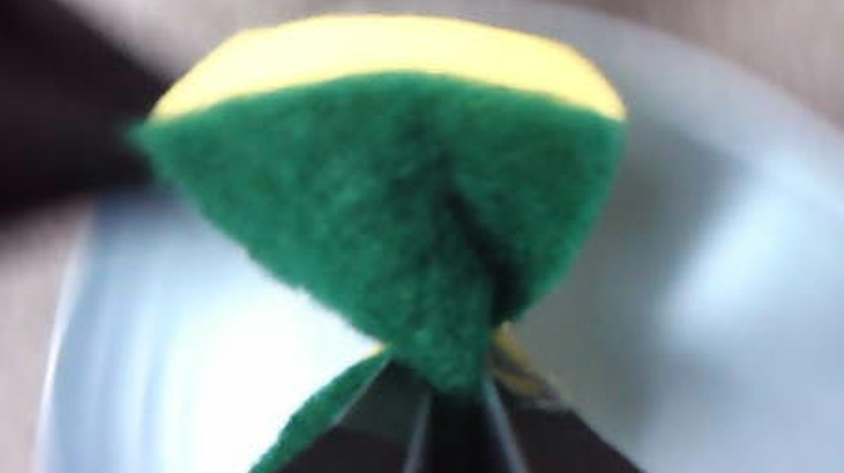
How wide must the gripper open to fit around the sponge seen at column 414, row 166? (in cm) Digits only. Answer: 6.2
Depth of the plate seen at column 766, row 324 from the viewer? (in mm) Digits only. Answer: 239
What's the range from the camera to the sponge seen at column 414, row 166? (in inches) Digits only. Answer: 4.3
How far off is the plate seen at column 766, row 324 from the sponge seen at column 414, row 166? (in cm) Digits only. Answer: 16.6
